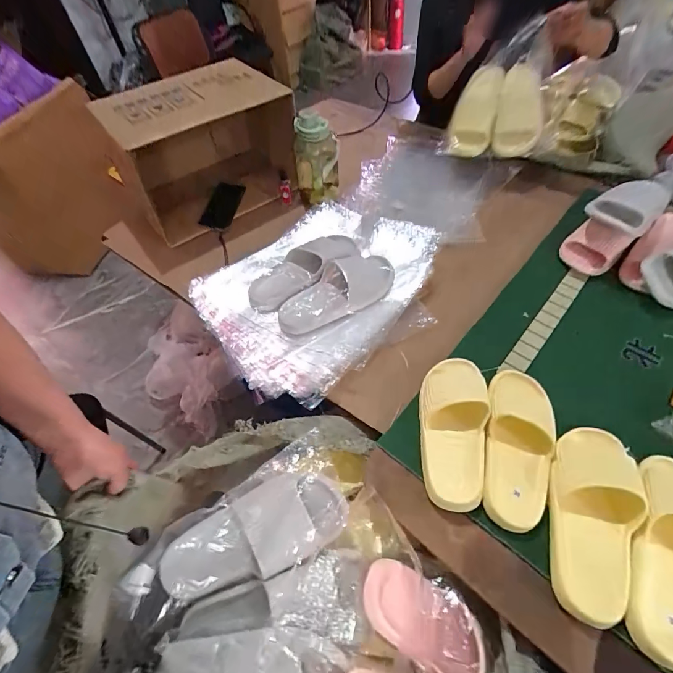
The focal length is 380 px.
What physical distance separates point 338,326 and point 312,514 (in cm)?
32.0

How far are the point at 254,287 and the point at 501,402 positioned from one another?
505 mm

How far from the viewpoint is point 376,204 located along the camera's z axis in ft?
3.104

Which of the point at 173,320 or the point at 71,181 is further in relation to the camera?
the point at 173,320

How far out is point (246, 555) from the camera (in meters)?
0.528

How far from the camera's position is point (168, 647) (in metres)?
0.484

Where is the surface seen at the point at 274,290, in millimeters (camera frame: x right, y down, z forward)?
(-124, -92, 747)

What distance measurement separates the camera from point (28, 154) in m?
1.324

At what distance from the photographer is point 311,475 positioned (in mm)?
537

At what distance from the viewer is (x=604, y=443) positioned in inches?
21.66

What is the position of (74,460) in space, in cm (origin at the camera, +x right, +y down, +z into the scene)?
(-31.4, 14.9, 45.0)

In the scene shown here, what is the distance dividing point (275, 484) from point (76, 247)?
1.249 metres

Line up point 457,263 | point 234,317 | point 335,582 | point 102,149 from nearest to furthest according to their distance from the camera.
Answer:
point 335,582 → point 234,317 → point 457,263 → point 102,149

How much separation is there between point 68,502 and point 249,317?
40.0 cm

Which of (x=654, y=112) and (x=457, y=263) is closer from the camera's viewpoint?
(x=457, y=263)

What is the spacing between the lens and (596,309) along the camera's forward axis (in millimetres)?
715

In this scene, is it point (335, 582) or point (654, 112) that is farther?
point (654, 112)

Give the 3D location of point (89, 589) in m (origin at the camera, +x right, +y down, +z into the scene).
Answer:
(-0.296, 0.303, 0.450)

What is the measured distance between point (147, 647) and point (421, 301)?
69.7 cm

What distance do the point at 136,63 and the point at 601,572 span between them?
111.13 inches

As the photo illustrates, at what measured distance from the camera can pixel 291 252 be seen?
0.796 meters

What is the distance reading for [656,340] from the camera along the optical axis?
2.185 feet

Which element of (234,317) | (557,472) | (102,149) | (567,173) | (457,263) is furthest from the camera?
(102,149)
